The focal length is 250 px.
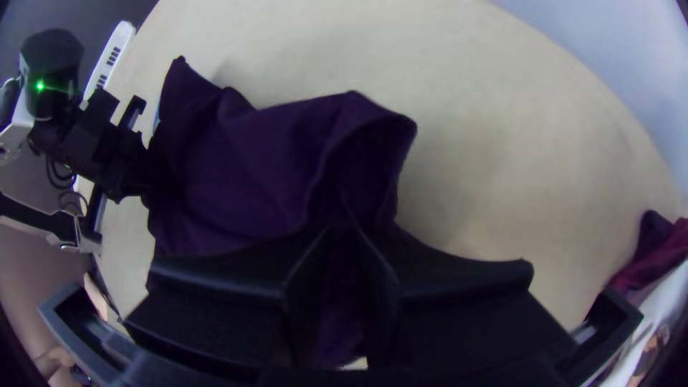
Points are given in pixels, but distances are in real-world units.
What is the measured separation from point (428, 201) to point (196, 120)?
0.210 meters

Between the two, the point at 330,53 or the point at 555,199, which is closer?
the point at 555,199

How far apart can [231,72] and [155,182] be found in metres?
0.144

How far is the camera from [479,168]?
6.38 inches

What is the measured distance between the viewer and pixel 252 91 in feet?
0.747

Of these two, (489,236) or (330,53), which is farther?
(330,53)

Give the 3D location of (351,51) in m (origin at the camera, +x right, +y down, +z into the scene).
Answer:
(0.006, -0.101, 0.204)

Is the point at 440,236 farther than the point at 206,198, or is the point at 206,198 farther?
the point at 206,198

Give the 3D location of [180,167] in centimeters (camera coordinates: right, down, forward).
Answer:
(-16.3, 0.3, 20.5)

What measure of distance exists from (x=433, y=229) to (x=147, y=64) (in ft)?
1.708

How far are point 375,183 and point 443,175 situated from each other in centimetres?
7.5

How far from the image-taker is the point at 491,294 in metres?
0.040

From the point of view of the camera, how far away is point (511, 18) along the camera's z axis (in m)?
0.168

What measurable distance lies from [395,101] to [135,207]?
0.386 metres

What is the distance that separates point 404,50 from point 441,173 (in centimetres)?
10.9

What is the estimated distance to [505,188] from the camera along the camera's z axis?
0.154 m

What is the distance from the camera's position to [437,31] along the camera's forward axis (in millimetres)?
186

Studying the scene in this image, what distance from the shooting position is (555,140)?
0.145m

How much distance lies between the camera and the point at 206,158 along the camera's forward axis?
0.200m

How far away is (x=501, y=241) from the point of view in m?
0.149

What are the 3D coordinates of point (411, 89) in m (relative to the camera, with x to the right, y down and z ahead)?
(0.053, -0.059, 0.185)
